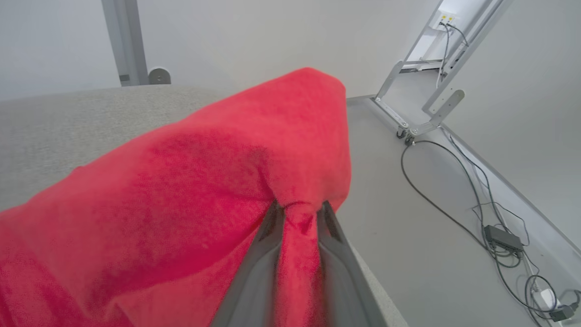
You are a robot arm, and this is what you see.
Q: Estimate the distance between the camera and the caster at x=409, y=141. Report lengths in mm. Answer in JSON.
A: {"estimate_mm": 935}
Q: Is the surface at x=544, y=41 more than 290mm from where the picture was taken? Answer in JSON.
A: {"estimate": true}
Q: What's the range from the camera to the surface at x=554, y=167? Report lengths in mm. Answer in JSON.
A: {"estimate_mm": 711}
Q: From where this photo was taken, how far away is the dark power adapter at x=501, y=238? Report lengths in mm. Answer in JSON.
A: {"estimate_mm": 714}
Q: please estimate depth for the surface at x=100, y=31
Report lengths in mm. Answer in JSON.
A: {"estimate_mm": 371}
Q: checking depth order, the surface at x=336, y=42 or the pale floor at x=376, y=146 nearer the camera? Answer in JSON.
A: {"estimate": "surface at x=336, y=42"}
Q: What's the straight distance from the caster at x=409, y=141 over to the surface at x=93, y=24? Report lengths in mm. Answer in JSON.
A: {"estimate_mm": 955}
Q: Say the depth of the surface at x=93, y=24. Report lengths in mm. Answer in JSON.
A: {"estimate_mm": 359}
